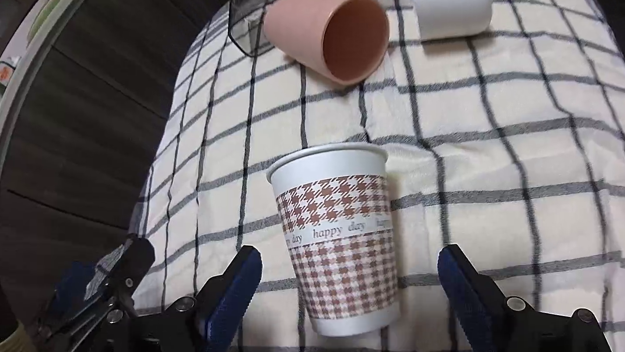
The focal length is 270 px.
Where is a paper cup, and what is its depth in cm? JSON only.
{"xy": [332, 197], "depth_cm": 12.5}
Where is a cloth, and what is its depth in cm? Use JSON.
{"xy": [524, 141], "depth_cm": 16.1}
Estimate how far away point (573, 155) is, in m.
0.143
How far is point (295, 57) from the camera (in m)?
0.216
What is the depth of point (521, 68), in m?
0.176
